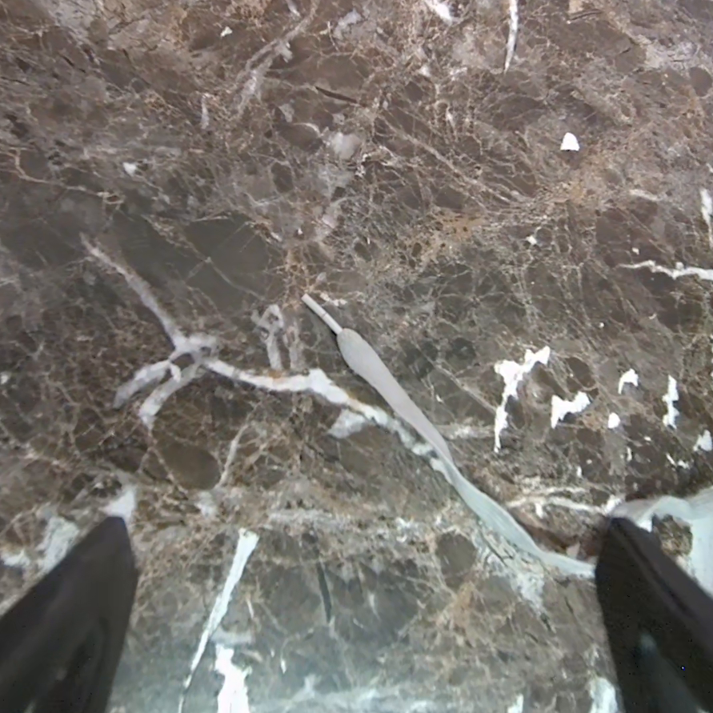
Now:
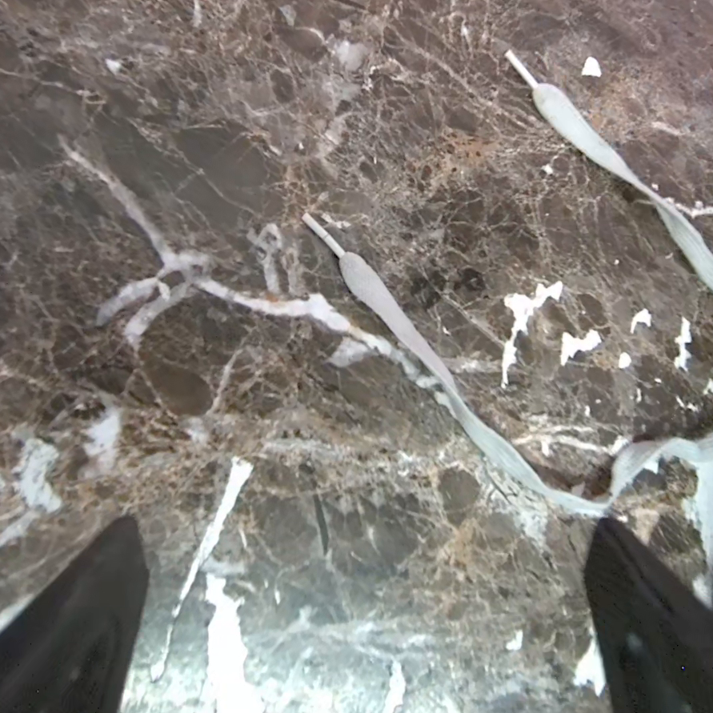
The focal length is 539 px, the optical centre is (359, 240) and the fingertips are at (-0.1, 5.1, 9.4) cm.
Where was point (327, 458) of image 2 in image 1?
[329, 527]
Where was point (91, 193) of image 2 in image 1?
[110, 285]
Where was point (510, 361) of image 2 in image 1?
[502, 425]
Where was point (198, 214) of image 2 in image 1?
[206, 299]
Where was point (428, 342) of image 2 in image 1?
[422, 411]
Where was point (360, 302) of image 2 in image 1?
[357, 375]
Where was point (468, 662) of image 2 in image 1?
out of view
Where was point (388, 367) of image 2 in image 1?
[385, 436]
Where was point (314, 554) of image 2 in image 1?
[318, 622]
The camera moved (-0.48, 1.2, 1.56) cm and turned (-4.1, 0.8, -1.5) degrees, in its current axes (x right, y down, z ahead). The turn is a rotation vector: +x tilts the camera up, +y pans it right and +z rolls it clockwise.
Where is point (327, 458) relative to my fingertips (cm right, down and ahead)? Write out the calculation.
In image 1: (329, 527)
Lens distortion: small, but non-square pixels can throw off triangulation
Estimated depth: about 17.0 cm
Right of the camera: about -1.0 cm
Down from the camera: about 6.4 cm
Offset = (right, down, depth) - fingertips = (-1.0, 6.4, 17.0) - (-0.1, 5.1, 9.4) = (-0.9, 1.3, 7.6) cm
Between the fingers? no
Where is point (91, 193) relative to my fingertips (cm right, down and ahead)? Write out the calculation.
In image 1: (110, 285)
Lens distortion: small, but non-square pixels can throw off triangulation
Estimated depth: about 15.6 cm
Right of the camera = (x - centre x) * depth / focal length = (91 - 359) * 15.6 / 539 = -7.8 cm
Down from the camera = (y - centre y) * depth / focal length = (193 - 240) * 15.6 / 539 = -1.4 cm
Offset = (right, down, depth) - fingertips = (-7.8, -1.4, 15.6) - (-0.1, 5.1, 9.4) = (-7.7, -6.5, 6.2) cm
Between the fingers? no
